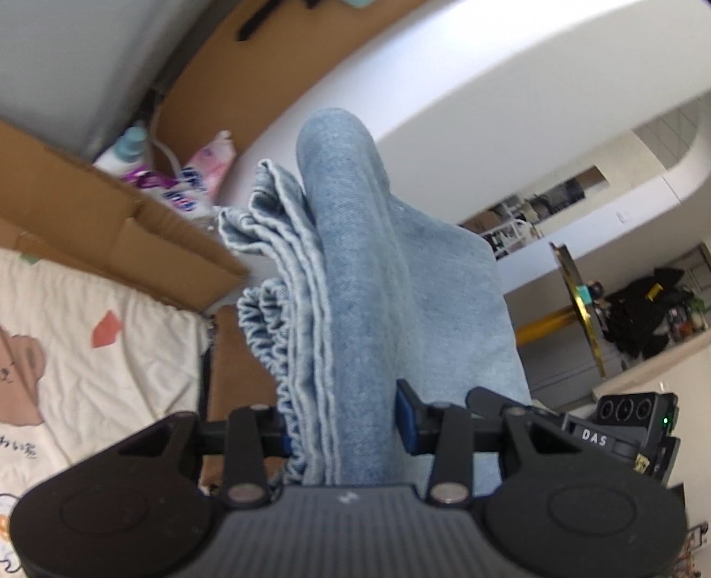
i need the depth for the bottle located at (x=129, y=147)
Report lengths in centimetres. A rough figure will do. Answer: 47 cm.
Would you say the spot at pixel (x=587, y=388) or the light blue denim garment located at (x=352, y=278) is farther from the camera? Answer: The spot at pixel (x=587, y=388).
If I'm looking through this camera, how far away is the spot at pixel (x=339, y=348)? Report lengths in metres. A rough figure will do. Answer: 0.12 m.
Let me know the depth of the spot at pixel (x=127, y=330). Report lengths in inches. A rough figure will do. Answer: 21 in.
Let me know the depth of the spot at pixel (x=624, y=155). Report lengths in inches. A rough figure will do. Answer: 92 in.
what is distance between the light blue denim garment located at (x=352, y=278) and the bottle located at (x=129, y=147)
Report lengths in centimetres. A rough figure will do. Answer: 57 cm.
